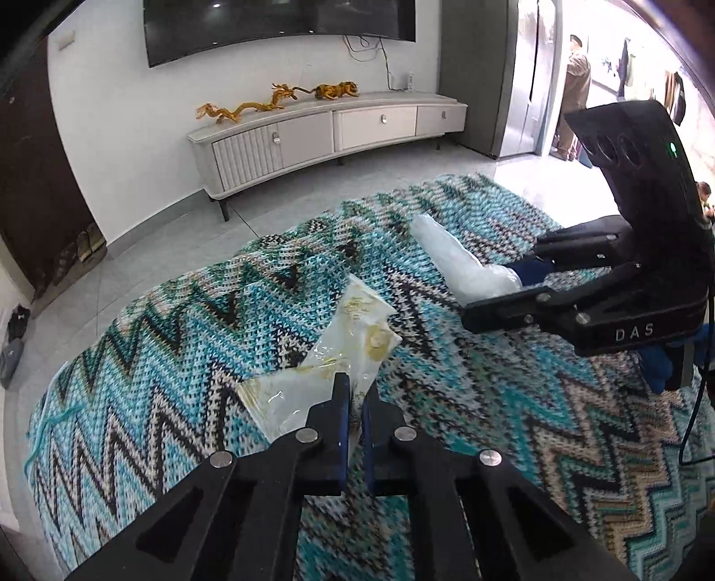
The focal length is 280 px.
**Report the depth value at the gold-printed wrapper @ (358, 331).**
around 13.4 cm

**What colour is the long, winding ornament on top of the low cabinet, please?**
The ornament is a golden orange-yellow colour.

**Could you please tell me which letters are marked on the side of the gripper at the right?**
The letters "DAS" are marked on its side.

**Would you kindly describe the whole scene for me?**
Two grippers are working over a surface covered with a patterned knitted cloth, with a translucent wrapper at the tips of the nearer one and a white crumpled item by the one on the right. Behind them is a room with a tiled floor, a low cabinet with ornaments on it and a wall-mounted screen. A person is partly visible through the opening at the upper right.

